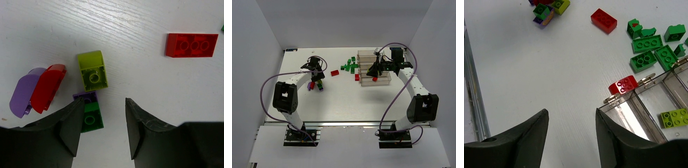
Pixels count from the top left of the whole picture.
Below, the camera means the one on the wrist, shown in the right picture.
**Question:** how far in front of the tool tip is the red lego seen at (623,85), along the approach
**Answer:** 14.8 centimetres

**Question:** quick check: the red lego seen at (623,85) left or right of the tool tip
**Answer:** right

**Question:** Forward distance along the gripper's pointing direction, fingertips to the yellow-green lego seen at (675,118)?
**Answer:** 7.3 centimetres

